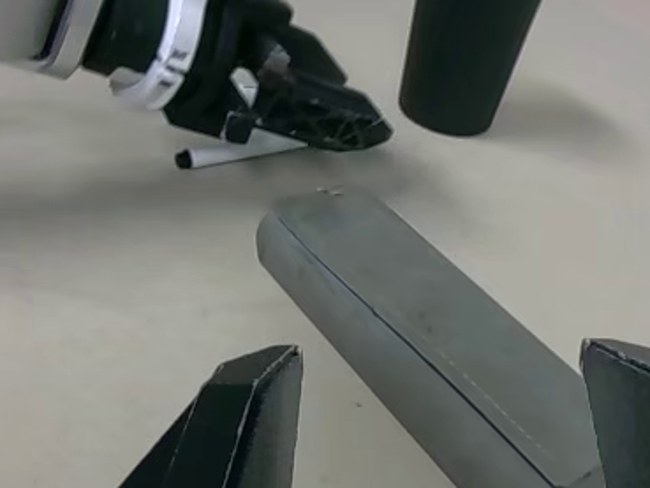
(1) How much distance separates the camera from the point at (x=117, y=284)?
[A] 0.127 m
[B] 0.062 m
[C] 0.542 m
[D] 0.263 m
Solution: D
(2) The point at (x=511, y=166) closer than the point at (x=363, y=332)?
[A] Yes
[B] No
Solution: B
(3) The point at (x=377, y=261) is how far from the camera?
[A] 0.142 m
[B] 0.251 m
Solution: B
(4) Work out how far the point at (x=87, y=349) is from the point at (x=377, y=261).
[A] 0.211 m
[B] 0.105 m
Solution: B
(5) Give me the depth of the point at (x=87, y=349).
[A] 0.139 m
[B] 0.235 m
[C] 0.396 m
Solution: B
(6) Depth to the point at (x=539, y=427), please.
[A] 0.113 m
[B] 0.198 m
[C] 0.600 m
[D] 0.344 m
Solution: B
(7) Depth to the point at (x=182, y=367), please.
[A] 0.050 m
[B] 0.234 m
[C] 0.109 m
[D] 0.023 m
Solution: B
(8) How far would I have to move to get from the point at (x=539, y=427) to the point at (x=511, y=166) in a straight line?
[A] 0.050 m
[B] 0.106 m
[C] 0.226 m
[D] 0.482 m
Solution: C
